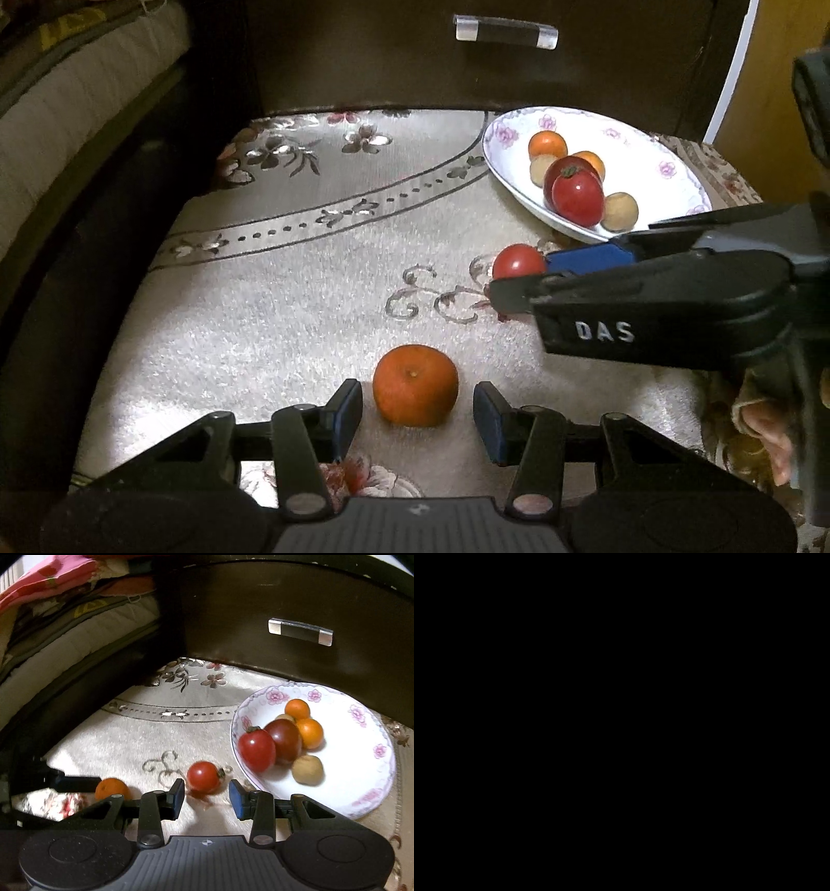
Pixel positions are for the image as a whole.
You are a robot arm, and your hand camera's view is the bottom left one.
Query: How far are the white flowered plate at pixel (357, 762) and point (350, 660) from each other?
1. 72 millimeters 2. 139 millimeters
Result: 2. 139 millimeters
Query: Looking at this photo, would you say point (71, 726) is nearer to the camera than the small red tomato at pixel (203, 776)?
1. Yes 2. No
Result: 2. No
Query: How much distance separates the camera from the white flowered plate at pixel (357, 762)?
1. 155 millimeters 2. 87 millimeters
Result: 1. 155 millimeters
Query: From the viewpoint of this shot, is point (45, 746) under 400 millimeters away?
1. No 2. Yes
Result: 2. Yes
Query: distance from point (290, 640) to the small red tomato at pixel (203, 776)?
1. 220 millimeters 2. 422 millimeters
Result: 1. 220 millimeters
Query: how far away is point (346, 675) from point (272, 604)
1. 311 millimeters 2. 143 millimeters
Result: 2. 143 millimeters
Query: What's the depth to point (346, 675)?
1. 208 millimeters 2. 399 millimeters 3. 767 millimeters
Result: 1. 208 millimeters
